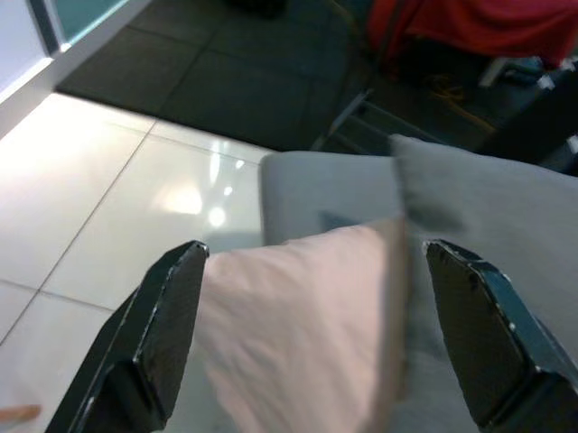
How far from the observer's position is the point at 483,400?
0.264 feet

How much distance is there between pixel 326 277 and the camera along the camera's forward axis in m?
0.404

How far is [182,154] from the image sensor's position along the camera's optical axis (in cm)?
117.2

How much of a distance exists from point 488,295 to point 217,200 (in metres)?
1.041

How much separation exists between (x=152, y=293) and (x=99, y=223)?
1.010 metres

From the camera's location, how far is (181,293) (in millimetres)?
91

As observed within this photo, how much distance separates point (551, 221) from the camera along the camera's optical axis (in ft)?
1.175

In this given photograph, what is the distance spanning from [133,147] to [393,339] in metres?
1.044

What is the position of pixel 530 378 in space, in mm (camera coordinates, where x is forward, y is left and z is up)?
(69, -44, -30)

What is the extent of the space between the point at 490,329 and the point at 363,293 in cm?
31.4

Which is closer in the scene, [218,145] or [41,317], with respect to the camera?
[41,317]

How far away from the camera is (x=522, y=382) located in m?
0.070

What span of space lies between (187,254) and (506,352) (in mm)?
76

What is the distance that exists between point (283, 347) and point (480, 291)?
314 millimetres

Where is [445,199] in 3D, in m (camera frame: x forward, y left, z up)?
(0.388, -0.160, 0.016)

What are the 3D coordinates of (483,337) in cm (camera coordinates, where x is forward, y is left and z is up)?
(8.2, -4.2, -2.7)

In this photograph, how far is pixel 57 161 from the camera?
1.059 meters

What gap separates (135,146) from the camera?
3.783 ft

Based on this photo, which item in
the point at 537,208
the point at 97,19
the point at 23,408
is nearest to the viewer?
the point at 537,208

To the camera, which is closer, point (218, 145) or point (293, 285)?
point (293, 285)

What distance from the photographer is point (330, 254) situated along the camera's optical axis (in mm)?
429

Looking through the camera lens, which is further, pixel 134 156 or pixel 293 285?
pixel 134 156

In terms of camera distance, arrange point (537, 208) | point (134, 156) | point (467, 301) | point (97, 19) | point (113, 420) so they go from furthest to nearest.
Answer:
point (97, 19)
point (134, 156)
point (537, 208)
point (467, 301)
point (113, 420)
